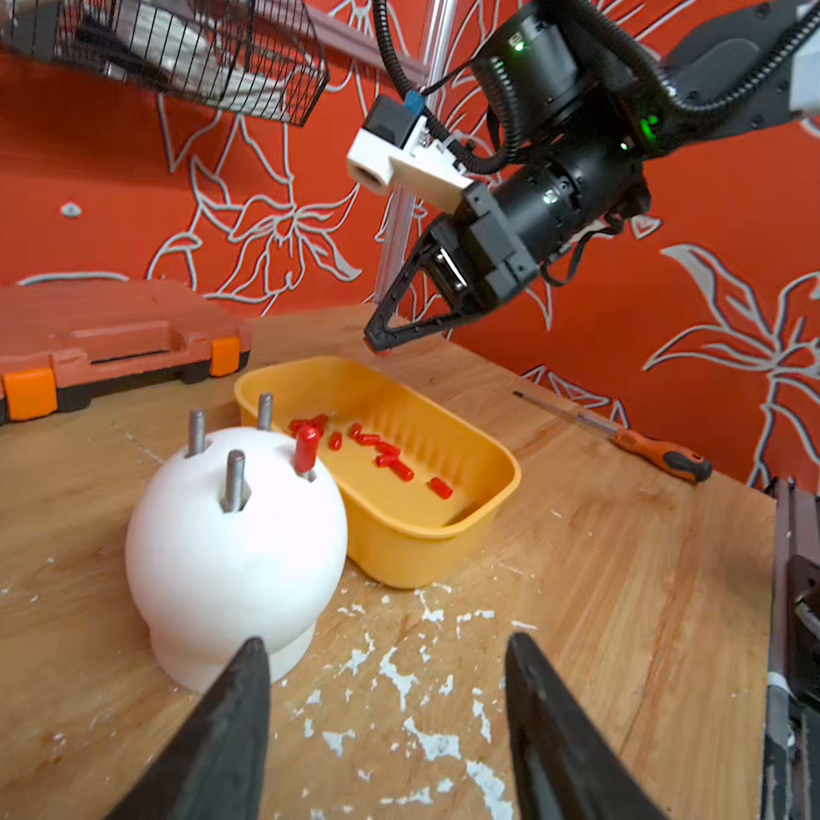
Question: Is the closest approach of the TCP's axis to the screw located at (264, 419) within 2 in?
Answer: No.

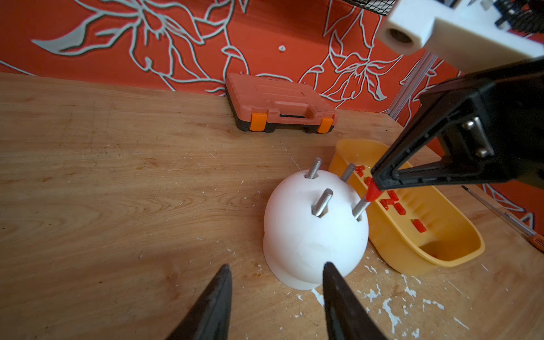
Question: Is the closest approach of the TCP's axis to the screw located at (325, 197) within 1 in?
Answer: No.

